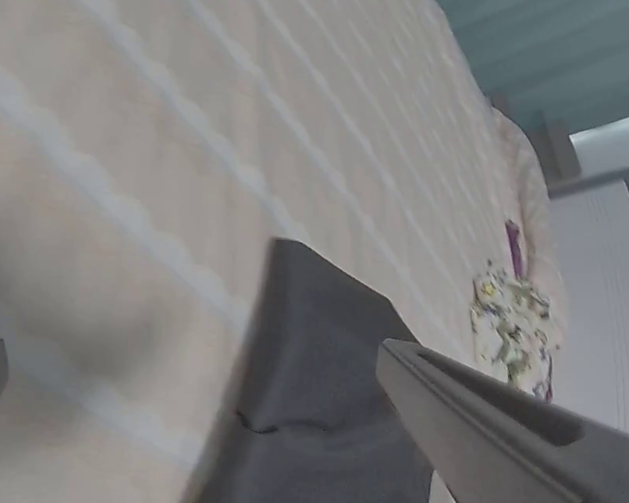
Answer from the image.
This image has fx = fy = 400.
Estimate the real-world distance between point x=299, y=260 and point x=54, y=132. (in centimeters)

Around 16.5cm

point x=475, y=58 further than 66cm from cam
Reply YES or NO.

YES

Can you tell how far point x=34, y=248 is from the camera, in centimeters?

Around 13.5cm

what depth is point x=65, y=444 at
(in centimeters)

Around 13.9cm

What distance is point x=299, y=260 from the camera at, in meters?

Around 0.263m

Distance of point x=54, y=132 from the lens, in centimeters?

Around 14.3cm

